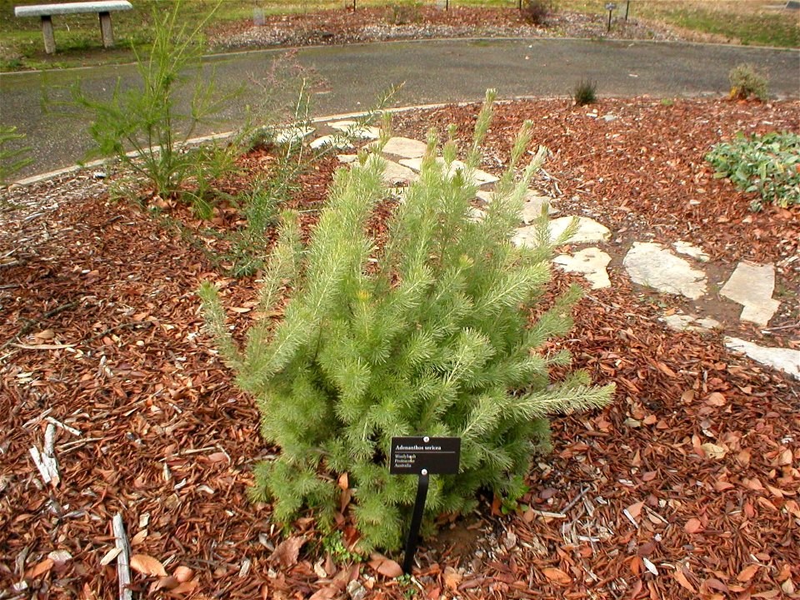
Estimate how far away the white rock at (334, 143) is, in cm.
574.6
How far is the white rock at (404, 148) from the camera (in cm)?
606.6
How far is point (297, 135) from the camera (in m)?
5.344
